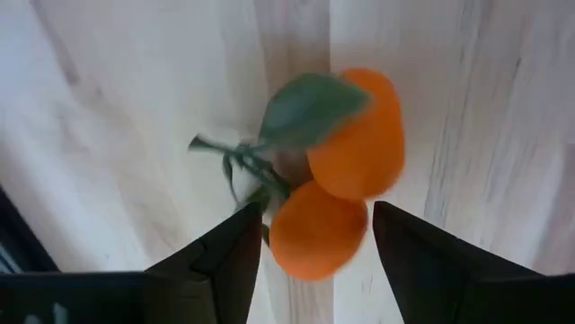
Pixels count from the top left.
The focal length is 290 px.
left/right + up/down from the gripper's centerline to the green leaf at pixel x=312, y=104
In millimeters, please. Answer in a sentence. Adjust 3 mm left and 41 mm up.
